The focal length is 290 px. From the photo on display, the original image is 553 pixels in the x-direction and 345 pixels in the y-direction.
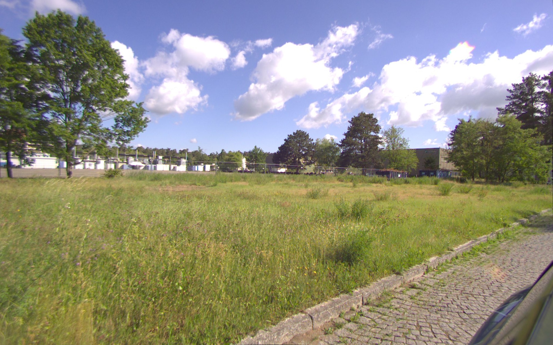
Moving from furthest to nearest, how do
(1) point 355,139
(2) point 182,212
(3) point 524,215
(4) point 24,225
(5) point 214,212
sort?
(1) point 355,139 → (3) point 524,215 → (5) point 214,212 → (2) point 182,212 → (4) point 24,225

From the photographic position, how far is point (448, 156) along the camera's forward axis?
152 feet

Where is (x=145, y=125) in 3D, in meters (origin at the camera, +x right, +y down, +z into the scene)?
(-10.17, -3.37, 22.92)

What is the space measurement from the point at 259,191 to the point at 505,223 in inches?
414

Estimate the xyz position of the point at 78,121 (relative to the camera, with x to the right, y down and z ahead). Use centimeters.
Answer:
(-1257, -299, 1847)

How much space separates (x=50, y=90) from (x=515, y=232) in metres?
24.5

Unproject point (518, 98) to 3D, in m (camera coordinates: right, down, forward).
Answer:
(48.36, -13.39, 56.32)

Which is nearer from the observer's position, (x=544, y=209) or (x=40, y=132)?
(x=544, y=209)

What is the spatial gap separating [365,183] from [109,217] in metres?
24.5

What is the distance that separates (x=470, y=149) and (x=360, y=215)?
48.8 meters

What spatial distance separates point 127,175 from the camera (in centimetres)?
2301

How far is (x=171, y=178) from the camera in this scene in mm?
23638

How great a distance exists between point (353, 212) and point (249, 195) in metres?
6.75

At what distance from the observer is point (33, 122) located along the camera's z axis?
1745cm

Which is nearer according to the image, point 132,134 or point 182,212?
point 182,212

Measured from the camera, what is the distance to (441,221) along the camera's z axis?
7780mm

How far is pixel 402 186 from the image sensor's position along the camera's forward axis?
26.8 meters

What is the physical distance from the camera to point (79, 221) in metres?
4.66

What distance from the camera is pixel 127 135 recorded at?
23.5m

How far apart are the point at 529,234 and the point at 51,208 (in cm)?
1216

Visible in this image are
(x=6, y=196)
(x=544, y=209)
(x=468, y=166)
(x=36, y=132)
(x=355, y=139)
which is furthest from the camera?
(x=355, y=139)

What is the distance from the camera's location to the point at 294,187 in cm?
2036

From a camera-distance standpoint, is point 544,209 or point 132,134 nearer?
point 544,209
